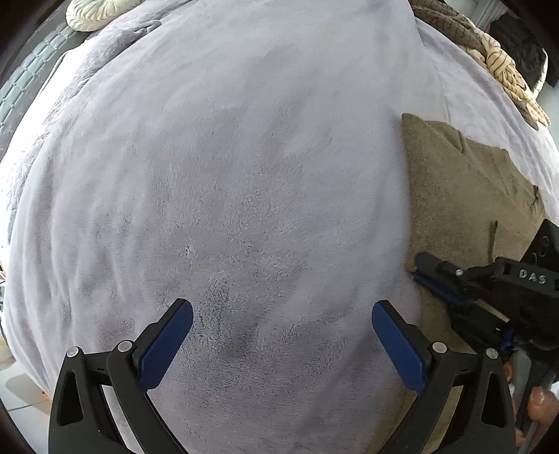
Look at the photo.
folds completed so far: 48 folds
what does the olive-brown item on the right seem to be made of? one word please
fabric
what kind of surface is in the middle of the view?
it's a soft, greyish-lilac cover that looks like it's spread over a bed.
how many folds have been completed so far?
48 folds
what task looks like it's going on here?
a gripper seems to be handling an olive-brown piece of cloth, maybe to fold or move it.
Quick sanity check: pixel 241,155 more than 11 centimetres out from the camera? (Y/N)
Y
